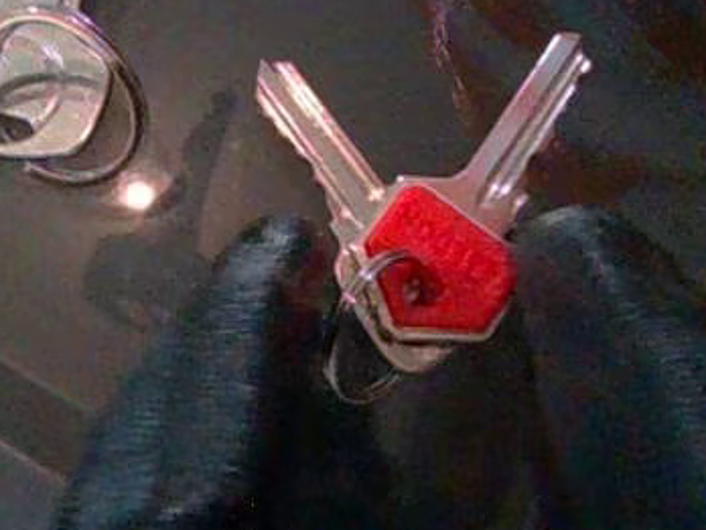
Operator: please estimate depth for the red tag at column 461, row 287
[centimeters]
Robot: approx. 10.0 centimeters
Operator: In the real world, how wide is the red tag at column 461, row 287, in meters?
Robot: approx. 0.018 meters
